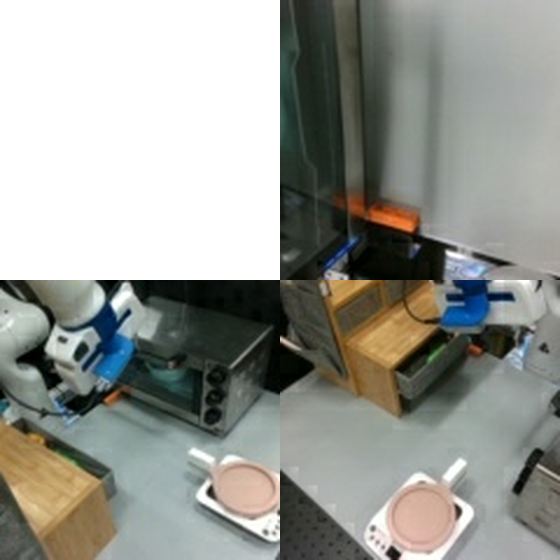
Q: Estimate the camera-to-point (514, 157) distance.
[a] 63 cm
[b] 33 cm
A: [b] 33 cm
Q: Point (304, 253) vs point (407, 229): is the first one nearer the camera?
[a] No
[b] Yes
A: [b] Yes
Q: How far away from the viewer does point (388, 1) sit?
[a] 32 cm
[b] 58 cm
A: [a] 32 cm
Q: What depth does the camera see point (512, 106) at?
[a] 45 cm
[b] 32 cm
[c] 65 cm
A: [b] 32 cm
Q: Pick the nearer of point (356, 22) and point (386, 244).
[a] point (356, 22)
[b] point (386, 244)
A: [a] point (356, 22)
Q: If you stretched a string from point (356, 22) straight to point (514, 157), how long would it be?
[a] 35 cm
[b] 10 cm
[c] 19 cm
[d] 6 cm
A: [c] 19 cm
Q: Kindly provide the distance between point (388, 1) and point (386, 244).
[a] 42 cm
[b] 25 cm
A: [b] 25 cm
